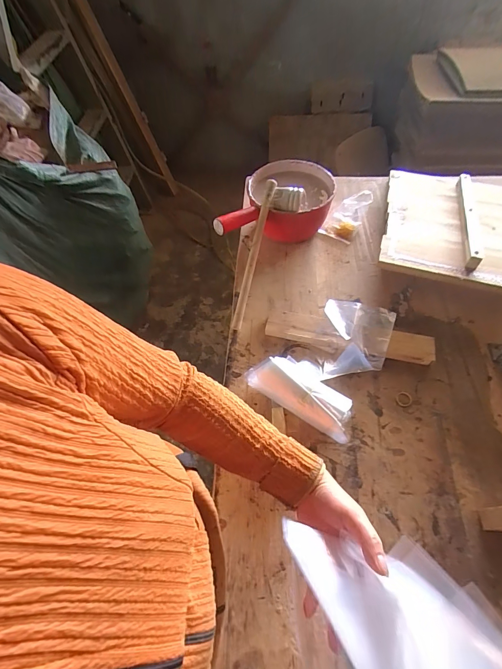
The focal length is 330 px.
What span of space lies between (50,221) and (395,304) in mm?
1022

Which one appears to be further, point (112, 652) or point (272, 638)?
point (272, 638)

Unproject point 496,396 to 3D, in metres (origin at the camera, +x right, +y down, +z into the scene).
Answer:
(0.410, 0.103, 0.545)

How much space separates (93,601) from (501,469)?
555 mm

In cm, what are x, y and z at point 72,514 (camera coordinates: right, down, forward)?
(-9.1, 9.2, 16.7)

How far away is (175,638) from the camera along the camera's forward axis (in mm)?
199

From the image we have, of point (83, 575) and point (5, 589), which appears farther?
point (83, 575)

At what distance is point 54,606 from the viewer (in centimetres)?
15.1

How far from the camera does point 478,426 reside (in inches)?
20.40

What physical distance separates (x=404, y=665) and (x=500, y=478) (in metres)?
0.337

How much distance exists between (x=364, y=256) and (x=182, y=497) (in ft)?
2.109

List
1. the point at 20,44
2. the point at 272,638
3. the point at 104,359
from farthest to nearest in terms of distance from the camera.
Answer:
the point at 20,44 > the point at 272,638 > the point at 104,359

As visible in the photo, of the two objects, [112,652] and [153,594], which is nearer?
[112,652]

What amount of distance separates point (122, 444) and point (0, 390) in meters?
0.073

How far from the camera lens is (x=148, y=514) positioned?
0.656 feet

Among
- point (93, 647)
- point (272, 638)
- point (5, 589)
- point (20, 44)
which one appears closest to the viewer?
point (5, 589)

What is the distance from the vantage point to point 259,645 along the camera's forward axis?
1.286 feet

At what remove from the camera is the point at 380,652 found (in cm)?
25.9

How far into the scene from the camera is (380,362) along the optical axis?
0.569 metres

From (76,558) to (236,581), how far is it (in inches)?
13.57

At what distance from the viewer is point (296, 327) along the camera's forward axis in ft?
1.995

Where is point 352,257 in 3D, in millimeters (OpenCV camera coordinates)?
(226, -172, 724)

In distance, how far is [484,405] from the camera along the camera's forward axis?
53.7 cm
